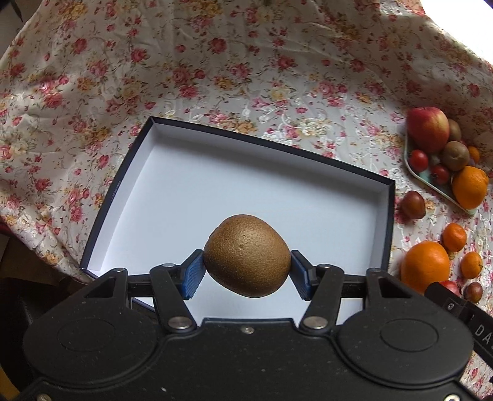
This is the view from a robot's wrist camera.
**Is the pixel column number of the red cherry tomato at pixel <418, 159> higher than that of the image's centre column?**
yes

**If the robot exchanged the positions of the brown kiwi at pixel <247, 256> and the red cherry tomato at pixel <418, 159>, would the red cherry tomato at pixel <418, 159> appear on the left or right of the brown kiwi?**
left

**Is the claim 'the brown kiwi is nearer the camera than the red cherry tomato at pixel <418, 159>' true?**
yes

**If something moved straight from the lens to each object at the same pace, which trip, to the brown kiwi or the red cherry tomato at pixel <418, 159>, would be quicker?**
the brown kiwi

